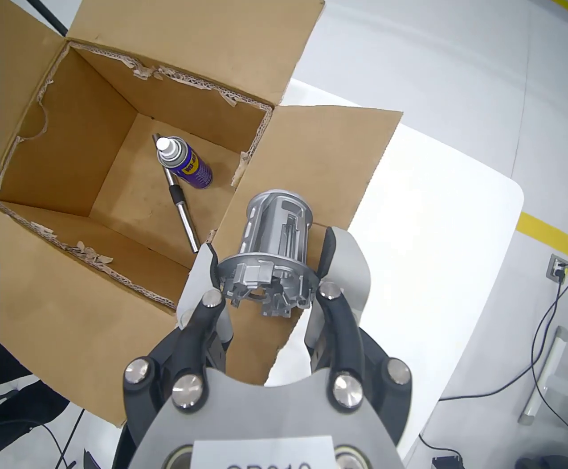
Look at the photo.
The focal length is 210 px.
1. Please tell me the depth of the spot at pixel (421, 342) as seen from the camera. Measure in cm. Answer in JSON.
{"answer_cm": 35.1}
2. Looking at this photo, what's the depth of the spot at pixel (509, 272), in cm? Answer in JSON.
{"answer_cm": 96.4}
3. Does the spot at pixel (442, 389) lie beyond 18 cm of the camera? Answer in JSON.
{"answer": true}
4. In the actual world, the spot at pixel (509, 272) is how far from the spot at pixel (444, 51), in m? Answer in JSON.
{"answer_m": 1.168}
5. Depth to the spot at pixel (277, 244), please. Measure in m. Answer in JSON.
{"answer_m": 0.113}
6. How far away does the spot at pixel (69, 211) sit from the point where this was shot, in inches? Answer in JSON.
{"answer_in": 13.0}
